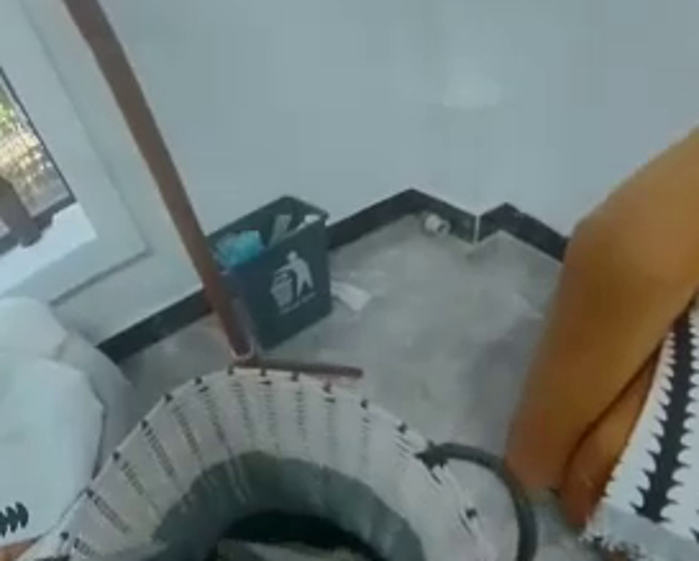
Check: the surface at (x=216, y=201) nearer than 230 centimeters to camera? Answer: yep
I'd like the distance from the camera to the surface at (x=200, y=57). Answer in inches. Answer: 30.6 inches
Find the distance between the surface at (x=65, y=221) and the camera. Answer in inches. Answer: 34.8 inches
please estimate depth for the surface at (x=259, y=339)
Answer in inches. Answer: 35.5 inches
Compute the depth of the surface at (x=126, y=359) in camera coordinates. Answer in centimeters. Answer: 97.4 centimeters
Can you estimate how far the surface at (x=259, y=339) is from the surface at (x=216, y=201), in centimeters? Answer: 36.6 centimeters
